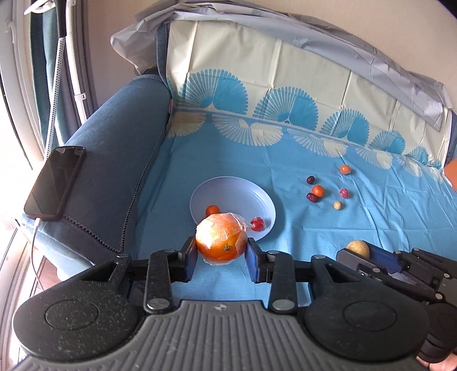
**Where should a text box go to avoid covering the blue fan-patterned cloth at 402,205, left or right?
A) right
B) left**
B) left

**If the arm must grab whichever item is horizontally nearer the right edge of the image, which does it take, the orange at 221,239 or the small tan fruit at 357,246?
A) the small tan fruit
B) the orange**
A) the small tan fruit

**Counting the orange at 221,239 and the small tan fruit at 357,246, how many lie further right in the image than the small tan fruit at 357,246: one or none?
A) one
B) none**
B) none

